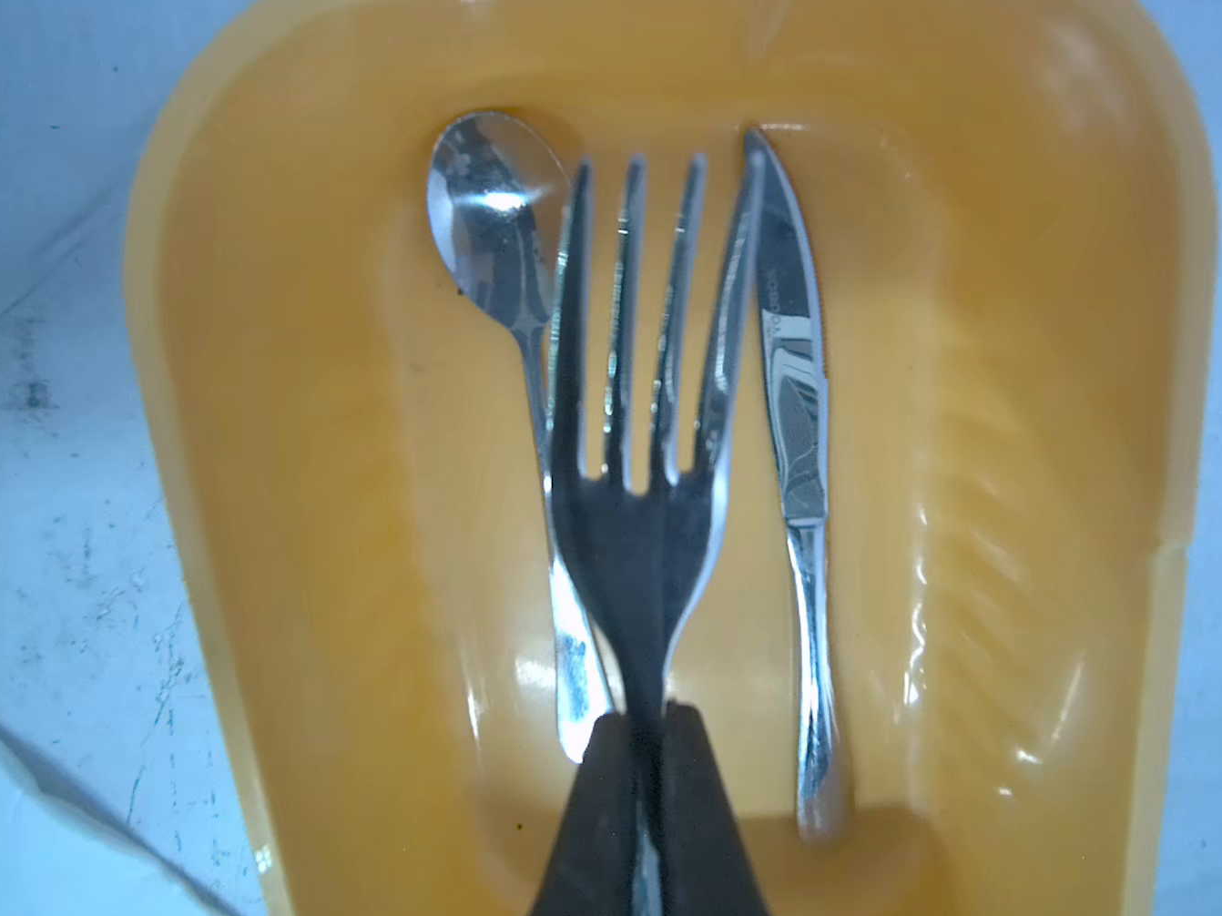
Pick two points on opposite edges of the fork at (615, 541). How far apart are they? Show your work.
Physical span ~ 2.3 cm
Opposite edges: (555, 535), (718, 553)
Span in the image = sqrt((718 - 555)**2 + (553 - 535)**2) = 164 px
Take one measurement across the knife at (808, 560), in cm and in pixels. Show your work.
Physical span ~ 18.2 cm
Opposite edges: (777, 156), (831, 840)
Span in the image = sqrt((831 - 777)**2 + (840 - 156)**2) = 686 px
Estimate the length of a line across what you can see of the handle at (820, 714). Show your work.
Physical span ~ 9.4 cm
Opposite edges: (815, 523), (824, 841)
Span in the image = sqrt((824 - 815)**2 + (841 - 523)**2) = 318 px
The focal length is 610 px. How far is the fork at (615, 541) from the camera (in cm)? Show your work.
Distance from the camera = focal length * physical span / span in the image = 610 * 2.3 / 164 = 8.6 cm
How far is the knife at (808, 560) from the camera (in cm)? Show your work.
Distance from the camera = focal length * physical span / span in the image = 610 * 18.2 / 686 = 16.2 cm
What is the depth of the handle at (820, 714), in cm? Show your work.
Distance from the camera = focal length * physical span / span in the image = 610 * 9.4 / 318 = 18.0 cm
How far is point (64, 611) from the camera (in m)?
0.182
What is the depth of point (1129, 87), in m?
0.085
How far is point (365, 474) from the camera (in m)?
0.147
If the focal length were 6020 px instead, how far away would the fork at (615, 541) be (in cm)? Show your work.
Distance from the camera = focal length * physical span / span in the image = 6020 * 2.3 / 164 = 84.4 cm
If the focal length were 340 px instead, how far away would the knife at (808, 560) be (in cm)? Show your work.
Distance from the camera = focal length * physical span / span in the image = 340 * 18.2 / 686 = 9.0 cm
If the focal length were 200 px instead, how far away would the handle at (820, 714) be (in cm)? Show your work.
Distance from the camera = focal length * physical span / span in the image = 200 * 9.4 / 318 = 5.9 cm
